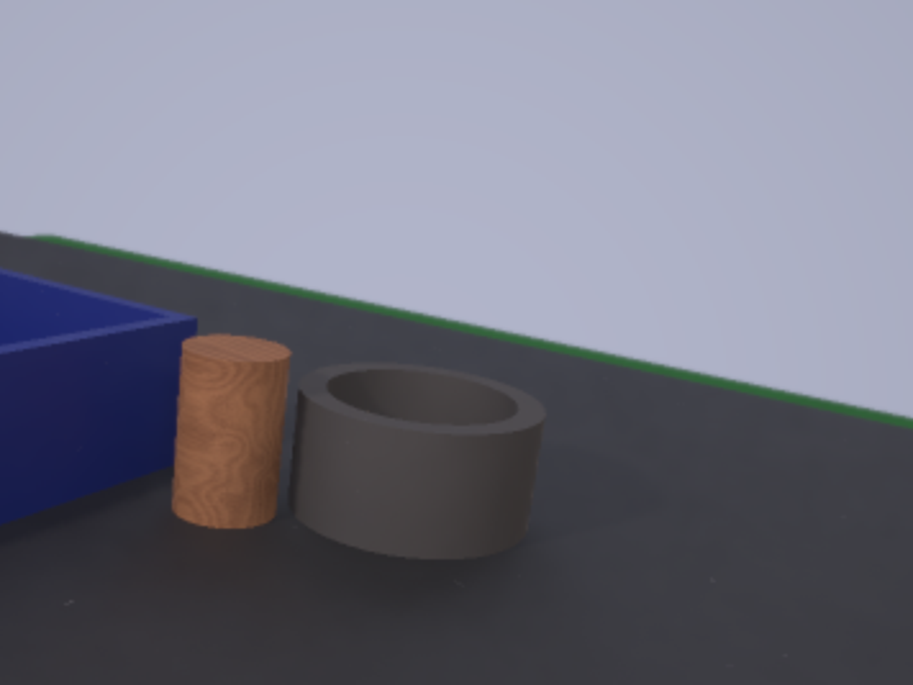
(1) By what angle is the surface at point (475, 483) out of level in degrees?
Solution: 90
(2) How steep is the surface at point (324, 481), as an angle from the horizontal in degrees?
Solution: 90
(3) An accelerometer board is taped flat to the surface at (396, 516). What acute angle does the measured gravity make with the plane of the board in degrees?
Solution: 0
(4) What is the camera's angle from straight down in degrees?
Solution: 78
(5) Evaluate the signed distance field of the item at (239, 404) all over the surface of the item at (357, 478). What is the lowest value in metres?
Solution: 0.006
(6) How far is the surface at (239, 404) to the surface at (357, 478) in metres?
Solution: 0.050
